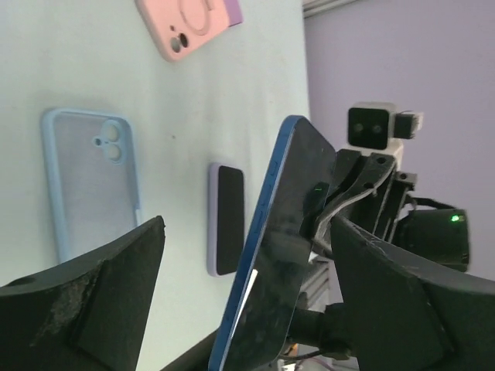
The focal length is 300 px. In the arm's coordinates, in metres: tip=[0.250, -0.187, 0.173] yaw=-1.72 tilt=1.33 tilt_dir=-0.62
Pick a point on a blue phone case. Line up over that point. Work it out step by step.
Blue phone case: at (275, 165)
Spot straight below the gripper: (57, 230)
Gap right in the image ≈ 0.007 m
Gap up in the image ≈ 0.029 m
Image right, in the arm's axes = (cos(yaw), sin(yaw)) = (cos(-1.72), sin(-1.72)) = (-0.149, -0.989)
Image up, in the arm's axes = (-sin(yaw), cos(yaw)) = (0.989, -0.149)
Move = gap right × image right + gap up × image up = 0.007 × (-0.149, -0.989) + 0.029 × (0.989, -0.149) = (0.028, -0.011) m
Goal = tip + move = (0.250, -0.187) + (0.028, -0.011) = (0.278, -0.198) m
Distance to move = √(0.028² + (-0.011)²) = 0.030 m
Lined up before the move (within 0.02 m)? 0.030 ≥ 0.02, so no
